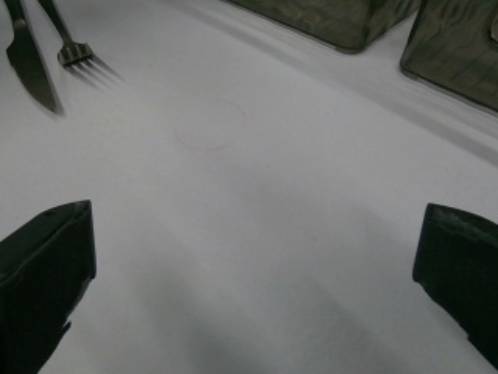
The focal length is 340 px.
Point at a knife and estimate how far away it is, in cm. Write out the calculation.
Pixel: (24, 53)
Edge pixels: (11, 62), (38, 53)
Span in the image = √((38 − 11)² + (62 − 53)²) = 28 px
True span ≈ 2.0 cm
Depth = focal length × true span / span in the image = 340 × 2.0 / 28 = 24.3 cm
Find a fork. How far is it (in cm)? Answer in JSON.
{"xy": [75, 52], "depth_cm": 23.8}
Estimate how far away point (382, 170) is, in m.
0.153
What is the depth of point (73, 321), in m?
0.126
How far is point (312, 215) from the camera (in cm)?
14.3
